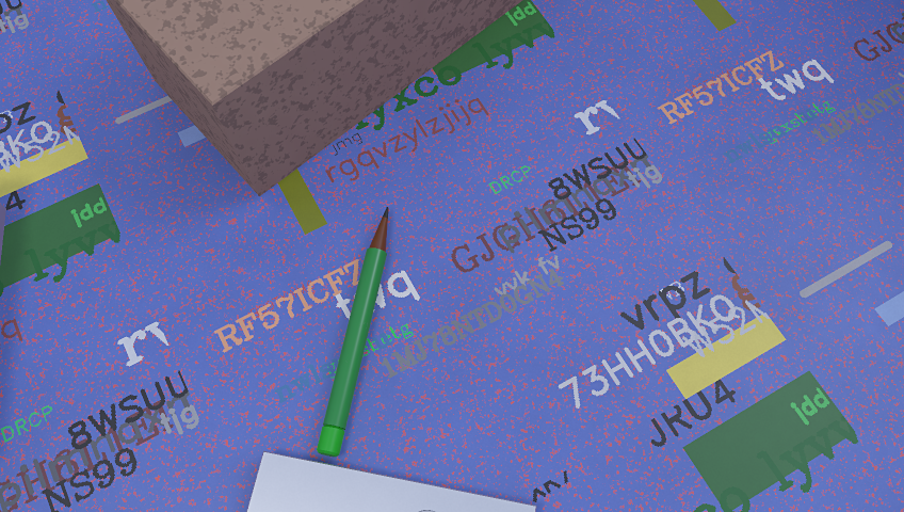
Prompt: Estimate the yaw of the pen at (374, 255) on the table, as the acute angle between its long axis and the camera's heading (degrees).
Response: 11

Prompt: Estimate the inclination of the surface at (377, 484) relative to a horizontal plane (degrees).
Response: 0

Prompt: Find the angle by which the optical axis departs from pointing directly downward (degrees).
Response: 23

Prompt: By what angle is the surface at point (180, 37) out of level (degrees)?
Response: 0

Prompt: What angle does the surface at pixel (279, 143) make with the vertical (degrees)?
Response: 0

